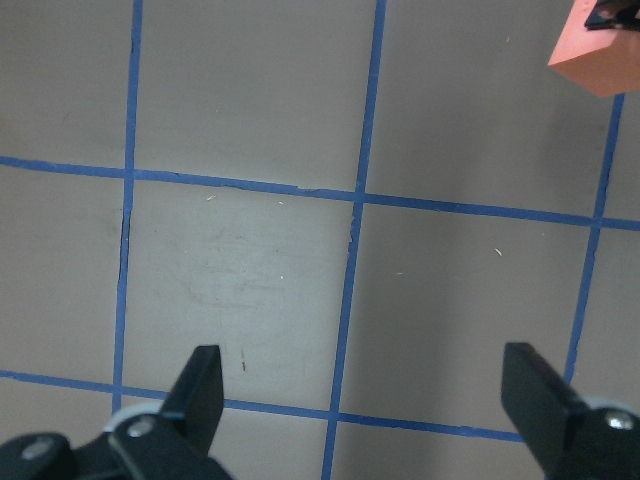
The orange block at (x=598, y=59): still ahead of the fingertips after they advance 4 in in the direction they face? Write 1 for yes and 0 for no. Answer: 1
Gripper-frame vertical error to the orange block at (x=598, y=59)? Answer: Shift 4.8 in up.
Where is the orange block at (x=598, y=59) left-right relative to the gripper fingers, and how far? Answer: Roughly 6.4 in right.
